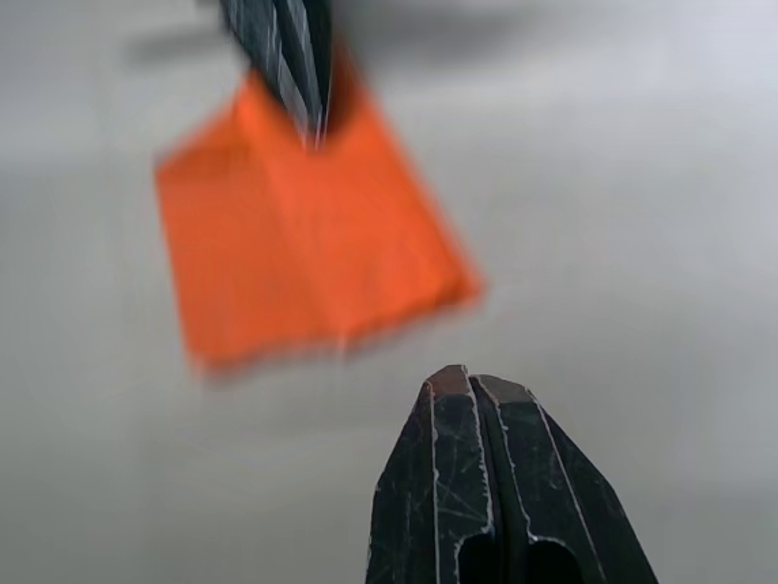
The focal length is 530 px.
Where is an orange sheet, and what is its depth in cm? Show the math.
Location: (301, 248)
Edge pixels: (170, 258), (409, 170)
Span in pixels = √((409 − 170)² + (258 − 170)²) = 255 px
Real span ≈ 6.8 cm
Depth = focal length × real span ÷ span in pixels = 530 × 6.8 ÷ 255 = 14.1 cm
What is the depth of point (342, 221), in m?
0.142
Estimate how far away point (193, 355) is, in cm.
12.0
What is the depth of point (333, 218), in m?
0.143
